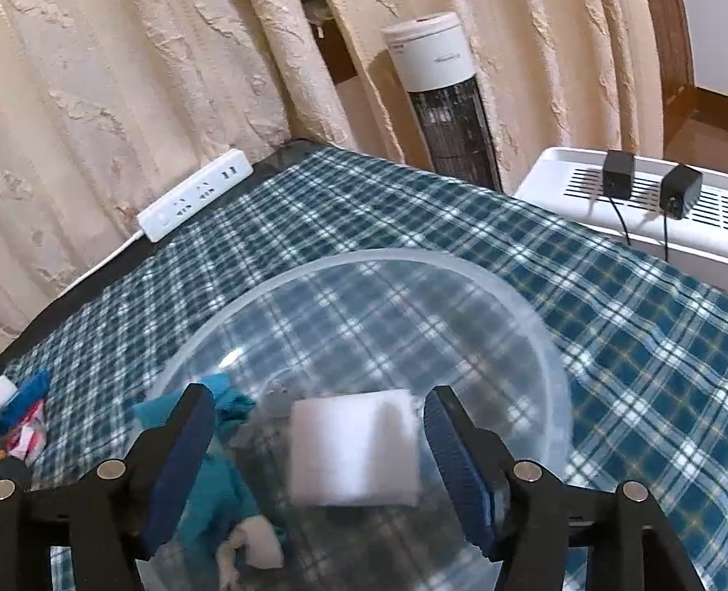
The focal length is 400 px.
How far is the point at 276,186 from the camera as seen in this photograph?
1.595ft

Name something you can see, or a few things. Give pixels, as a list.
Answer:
- clear plastic bowl (544,359)

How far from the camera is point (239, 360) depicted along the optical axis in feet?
0.851

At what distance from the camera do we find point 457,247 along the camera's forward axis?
27.0cm

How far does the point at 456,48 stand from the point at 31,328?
0.785 meters

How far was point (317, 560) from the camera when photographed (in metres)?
0.149

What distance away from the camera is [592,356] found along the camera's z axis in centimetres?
17.3

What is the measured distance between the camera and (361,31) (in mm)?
532

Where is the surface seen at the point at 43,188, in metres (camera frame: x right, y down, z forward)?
(-0.455, -0.155, 0.423)

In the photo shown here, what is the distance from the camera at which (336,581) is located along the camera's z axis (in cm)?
13.9

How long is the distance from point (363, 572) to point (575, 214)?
45.9cm

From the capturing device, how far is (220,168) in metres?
0.537

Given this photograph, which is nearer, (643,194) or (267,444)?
(267,444)

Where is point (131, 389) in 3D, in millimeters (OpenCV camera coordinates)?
(-187, 79, 280)

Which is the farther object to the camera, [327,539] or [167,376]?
[167,376]

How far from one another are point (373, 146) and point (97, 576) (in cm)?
64.7

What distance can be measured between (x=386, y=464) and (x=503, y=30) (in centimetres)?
79.7

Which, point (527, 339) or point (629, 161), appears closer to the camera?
point (527, 339)
